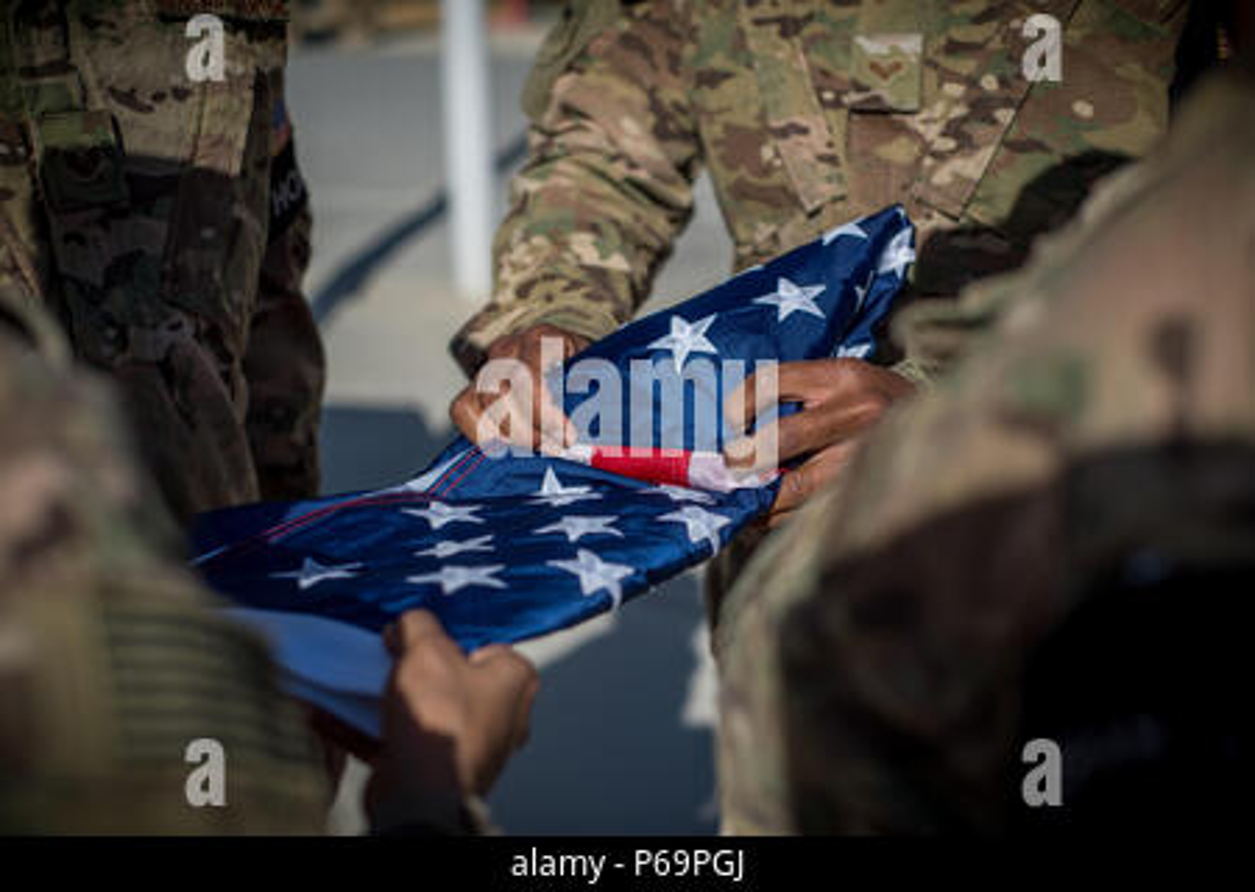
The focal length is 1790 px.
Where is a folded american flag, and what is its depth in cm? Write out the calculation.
Location: (556, 503)
Edges: (277, 648), (913, 257)
Apparent span = √((913 - 277)² + (648 - 257)²) = 747 px
True span ≈ 44.0 cm
Depth = focal length × true span / apparent span = 1790 × 44.0 / 747 = 105.4 cm
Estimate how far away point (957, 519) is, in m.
0.702
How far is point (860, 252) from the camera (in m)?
1.136
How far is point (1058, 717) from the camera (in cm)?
73.9
